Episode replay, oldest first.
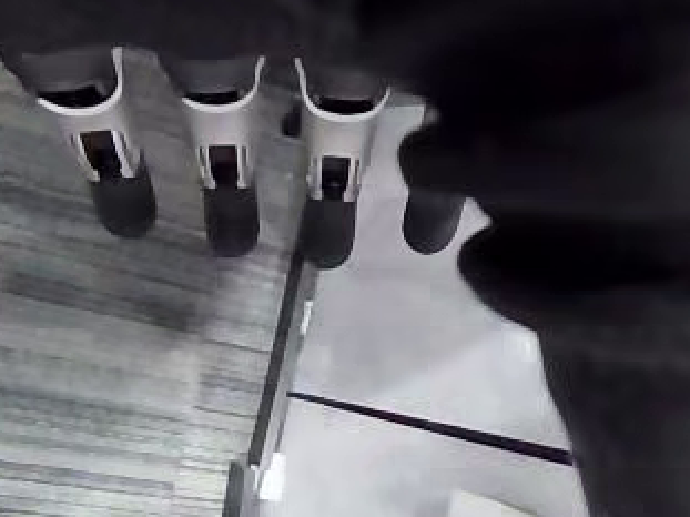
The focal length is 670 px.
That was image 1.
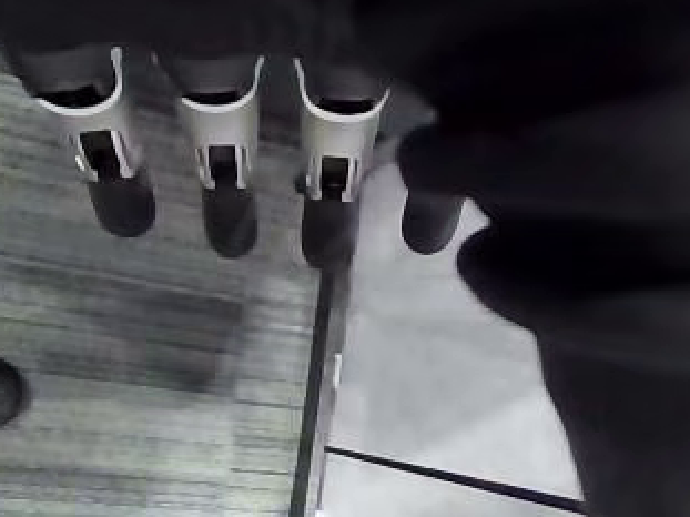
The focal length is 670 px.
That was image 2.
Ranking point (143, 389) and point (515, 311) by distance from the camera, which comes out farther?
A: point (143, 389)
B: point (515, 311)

A

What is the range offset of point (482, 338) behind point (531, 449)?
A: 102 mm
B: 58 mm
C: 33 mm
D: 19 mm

B

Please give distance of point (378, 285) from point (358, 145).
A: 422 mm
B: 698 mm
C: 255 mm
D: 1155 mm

A

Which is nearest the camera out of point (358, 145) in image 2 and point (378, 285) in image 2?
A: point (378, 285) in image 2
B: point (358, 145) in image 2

B

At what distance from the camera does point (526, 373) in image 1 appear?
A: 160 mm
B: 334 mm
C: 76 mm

B

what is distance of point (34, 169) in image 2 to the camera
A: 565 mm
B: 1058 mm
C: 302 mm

A

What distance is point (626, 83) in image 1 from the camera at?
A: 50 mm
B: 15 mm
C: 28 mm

A

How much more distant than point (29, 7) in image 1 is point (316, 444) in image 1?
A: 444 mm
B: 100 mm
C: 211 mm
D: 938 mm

A

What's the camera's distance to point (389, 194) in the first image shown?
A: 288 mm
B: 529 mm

B

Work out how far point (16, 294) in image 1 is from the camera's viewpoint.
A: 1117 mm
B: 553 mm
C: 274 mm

B

